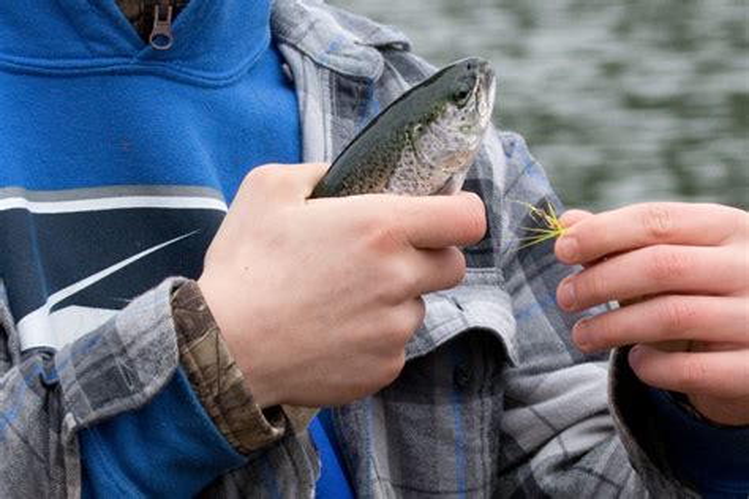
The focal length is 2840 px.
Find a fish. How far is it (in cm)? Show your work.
Position in the image: (419, 138)
Endpoints: (310, 196), (495, 82)
Apparent size = √((495 - 310)² + (196 - 82)²) = 217 px
Actual size ≈ 9.0 cm
Depth = focal length · actual size / apparent size = 2840 · 9.0 / 217 = 117.8 cm
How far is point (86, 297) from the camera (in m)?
1.242
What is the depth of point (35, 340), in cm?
121.5
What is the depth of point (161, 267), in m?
1.267
